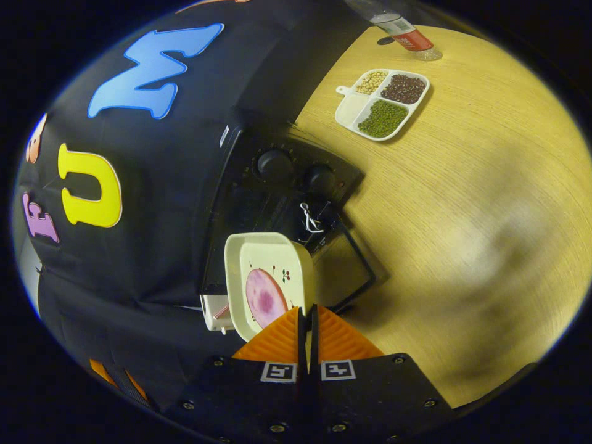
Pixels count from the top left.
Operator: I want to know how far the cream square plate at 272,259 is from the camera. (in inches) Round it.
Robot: 7 in, roughly.
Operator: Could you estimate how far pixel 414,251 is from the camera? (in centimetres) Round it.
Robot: Pixel 414,251 sits about 20 cm away.
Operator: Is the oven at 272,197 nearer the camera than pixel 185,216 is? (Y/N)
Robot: Y
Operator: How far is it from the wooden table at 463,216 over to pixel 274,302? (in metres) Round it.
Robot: I'd say 0.22 m.
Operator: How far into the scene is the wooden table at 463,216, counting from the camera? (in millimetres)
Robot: It's roughly 150 mm from the lens.
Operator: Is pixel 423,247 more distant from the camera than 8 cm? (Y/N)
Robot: Y
